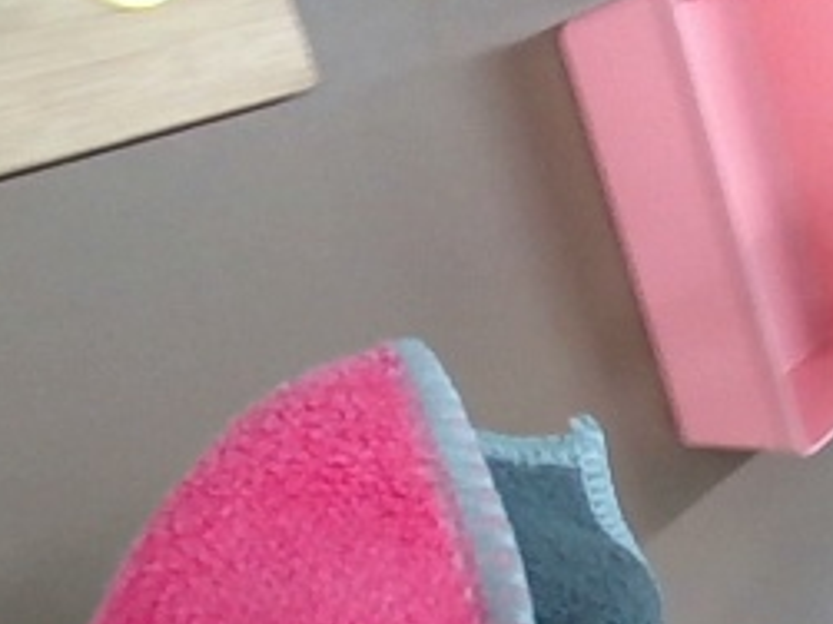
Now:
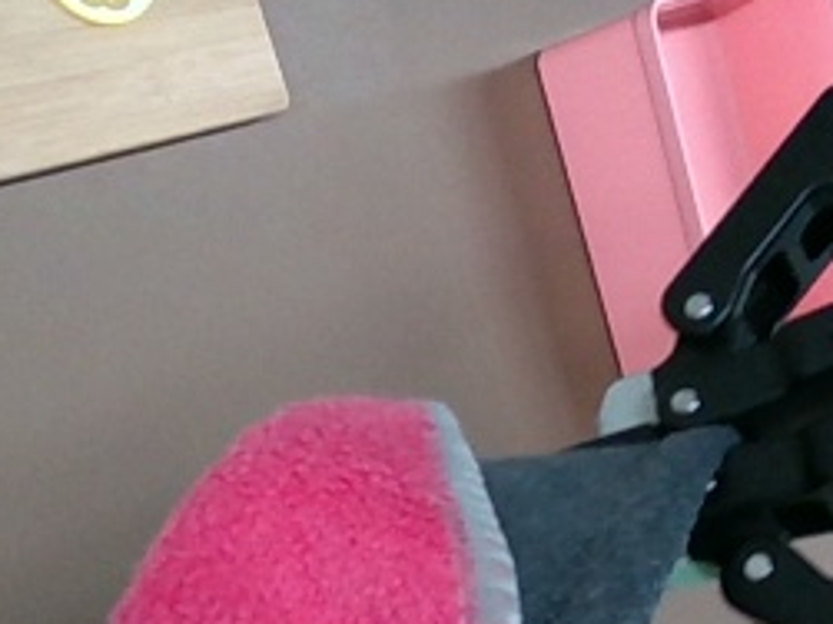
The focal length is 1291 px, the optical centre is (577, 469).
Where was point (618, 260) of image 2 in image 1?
[649, 240]
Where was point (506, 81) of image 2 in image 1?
[529, 54]
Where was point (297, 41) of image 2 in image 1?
[322, 20]
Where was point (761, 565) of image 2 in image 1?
moved
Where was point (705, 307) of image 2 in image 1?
moved
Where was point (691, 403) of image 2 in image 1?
moved
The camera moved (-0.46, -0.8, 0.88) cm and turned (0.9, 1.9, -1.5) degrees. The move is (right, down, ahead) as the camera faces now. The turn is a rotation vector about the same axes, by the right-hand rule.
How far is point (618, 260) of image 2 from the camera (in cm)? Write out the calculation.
Same point in image 1: (649, 240)
Lens distortion: small
Corrected for the turn = (649, 240) rotated by (-0.9, -1.9, 1.5) degrees = (612, 263)
Disparity in x = 612 - 618 = -6 px, too small to triangulate
Depth by eye ≈ 83.5 cm
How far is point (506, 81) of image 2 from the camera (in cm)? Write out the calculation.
Same point in image 1: (529, 54)
Lens distortion: small
Corrected for the turn = (529, 54) rotated by (-0.9, -1.9, 1.5) degrees = (497, 74)
Disparity in x = 497 - 506 = -9 px, too small to triangulate
Depth by eye ≈ 80.1 cm
